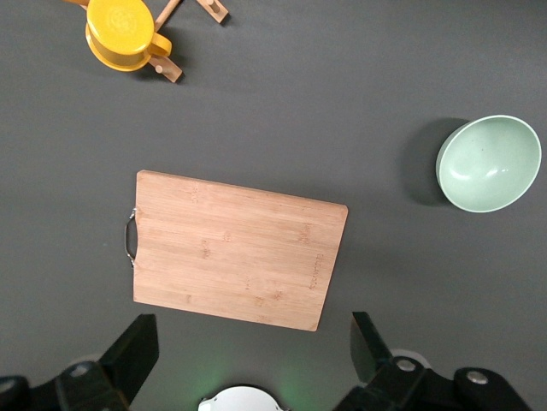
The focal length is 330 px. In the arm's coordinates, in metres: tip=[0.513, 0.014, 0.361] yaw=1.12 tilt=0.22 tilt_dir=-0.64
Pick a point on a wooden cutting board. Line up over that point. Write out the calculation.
Wooden cutting board: at (231, 252)
Going straight down, the gripper lands at: (278, 176)
Offset right in the image ≈ -0.082 m
Offset up in the image ≈ -0.123 m
Image right, in the arm's axes = (cos(yaw), sin(yaw)) = (cos(1.12), sin(1.12)) = (0.436, 0.900)
Image up, in the arm's axes = (-sin(yaw), cos(yaw)) = (-0.900, 0.436)
Move = offset right * image right + offset up * image up = -0.082 * (0.436, 0.900) + (-0.123) * (-0.900, 0.436) = (0.075, -0.127) m
Goal = tip + move = (0.513, 0.014) + (0.075, -0.127) = (0.588, -0.113) m
Distance to move = sqrt(0.075^2 + (-0.127)^2) = 0.147 m
Lined up before moving (within 0.02 m)? 0.147 >= 0.02, so no
